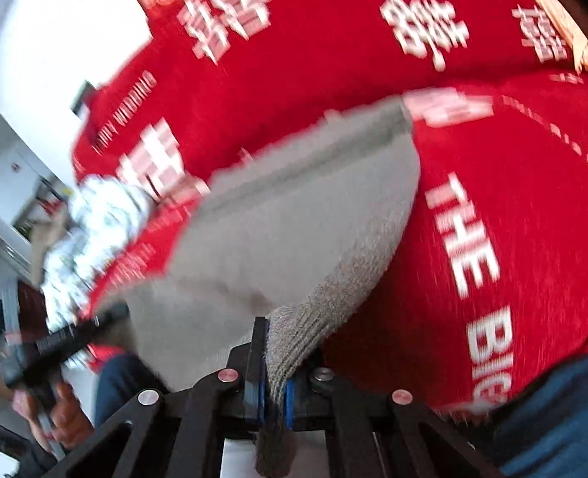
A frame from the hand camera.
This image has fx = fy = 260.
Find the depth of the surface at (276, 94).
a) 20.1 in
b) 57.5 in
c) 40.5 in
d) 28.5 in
a)
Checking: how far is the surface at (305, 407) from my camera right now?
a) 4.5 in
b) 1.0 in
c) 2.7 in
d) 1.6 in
c)
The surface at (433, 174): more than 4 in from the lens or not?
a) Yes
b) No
a)
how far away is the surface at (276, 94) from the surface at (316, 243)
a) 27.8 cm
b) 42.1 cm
b)
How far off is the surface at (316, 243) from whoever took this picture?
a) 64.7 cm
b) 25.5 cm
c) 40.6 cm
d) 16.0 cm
b)
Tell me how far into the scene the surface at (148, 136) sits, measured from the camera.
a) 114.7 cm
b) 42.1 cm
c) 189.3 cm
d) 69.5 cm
d)
